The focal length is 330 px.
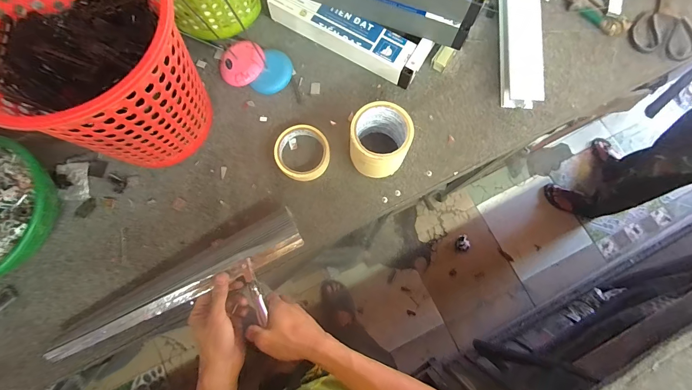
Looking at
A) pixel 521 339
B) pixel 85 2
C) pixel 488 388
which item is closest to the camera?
pixel 85 2

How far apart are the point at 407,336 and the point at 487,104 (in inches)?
44.50

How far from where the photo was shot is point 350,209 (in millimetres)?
544

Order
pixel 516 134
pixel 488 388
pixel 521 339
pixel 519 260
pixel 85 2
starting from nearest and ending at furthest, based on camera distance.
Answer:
pixel 85 2 → pixel 516 134 → pixel 488 388 → pixel 521 339 → pixel 519 260

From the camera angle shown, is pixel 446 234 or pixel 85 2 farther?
pixel 446 234

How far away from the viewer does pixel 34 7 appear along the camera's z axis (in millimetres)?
425

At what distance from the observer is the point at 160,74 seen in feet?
1.24

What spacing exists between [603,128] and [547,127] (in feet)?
4.95

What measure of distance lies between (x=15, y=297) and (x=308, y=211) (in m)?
0.47

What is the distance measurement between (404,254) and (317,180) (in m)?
1.06

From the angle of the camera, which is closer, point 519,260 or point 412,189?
point 412,189

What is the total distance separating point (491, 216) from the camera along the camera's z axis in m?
1.59

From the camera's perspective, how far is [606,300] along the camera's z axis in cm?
129.7

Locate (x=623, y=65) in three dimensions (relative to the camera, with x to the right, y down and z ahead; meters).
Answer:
(0.516, -0.240, 0.606)

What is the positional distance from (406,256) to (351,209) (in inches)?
41.45

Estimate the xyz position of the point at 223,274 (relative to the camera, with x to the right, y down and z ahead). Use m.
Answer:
(-0.181, 0.117, 0.483)

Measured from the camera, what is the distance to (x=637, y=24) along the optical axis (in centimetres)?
61.9

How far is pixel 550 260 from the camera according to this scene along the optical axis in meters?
1.54

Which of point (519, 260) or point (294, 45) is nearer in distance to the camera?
point (294, 45)

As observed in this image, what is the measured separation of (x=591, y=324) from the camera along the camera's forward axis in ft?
4.12

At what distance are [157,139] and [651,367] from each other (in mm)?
914

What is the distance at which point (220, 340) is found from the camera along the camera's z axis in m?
0.43

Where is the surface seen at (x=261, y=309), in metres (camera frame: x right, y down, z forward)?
(-0.122, 0.166, 0.475)
